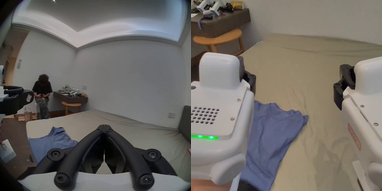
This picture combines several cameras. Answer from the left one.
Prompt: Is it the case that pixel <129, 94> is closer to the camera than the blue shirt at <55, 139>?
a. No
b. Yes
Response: a.

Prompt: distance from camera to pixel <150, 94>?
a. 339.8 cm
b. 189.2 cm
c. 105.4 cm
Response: c.

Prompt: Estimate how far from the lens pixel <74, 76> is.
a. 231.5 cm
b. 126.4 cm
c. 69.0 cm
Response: a.

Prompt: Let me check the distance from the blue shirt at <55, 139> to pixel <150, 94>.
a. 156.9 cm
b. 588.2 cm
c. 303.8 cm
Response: a.

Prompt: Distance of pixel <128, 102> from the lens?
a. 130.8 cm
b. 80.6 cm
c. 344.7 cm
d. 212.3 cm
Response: a.

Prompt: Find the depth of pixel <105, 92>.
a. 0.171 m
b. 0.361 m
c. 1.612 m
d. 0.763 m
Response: c.

